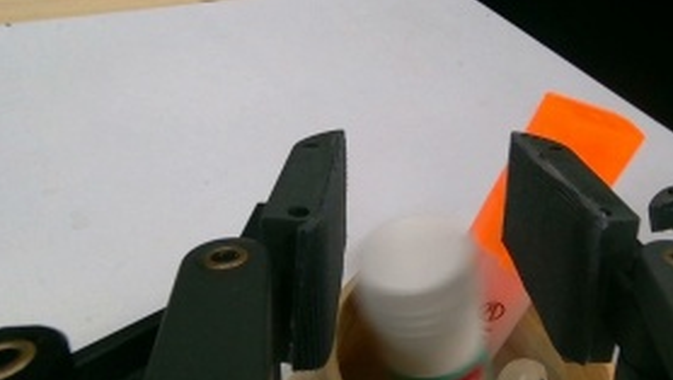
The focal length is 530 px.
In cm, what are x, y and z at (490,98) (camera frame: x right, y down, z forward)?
(11.3, -6.8, 37.5)

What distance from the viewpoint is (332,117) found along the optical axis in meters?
0.303

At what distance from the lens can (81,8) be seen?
35.2 cm

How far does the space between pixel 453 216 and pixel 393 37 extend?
18.5cm

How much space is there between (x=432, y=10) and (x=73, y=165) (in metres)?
0.334

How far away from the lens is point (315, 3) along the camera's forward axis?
402 millimetres

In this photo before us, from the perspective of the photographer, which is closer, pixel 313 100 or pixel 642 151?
pixel 313 100

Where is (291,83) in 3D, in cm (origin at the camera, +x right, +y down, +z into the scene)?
(-2.6, -6.4, 31.8)

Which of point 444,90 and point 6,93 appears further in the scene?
point 444,90

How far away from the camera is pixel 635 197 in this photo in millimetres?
334

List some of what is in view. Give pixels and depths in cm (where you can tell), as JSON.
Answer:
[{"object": "orange marker", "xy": [594, 131], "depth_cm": 10.9}, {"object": "white-capped glue stick", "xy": [424, 318]}]

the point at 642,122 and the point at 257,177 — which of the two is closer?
the point at 257,177

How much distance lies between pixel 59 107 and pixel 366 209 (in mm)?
150

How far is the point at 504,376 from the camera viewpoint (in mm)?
86

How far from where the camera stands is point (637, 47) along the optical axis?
23.25 inches

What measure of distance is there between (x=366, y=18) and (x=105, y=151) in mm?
240

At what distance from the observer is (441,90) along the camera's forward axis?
36.1 cm

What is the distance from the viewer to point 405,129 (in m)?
0.316
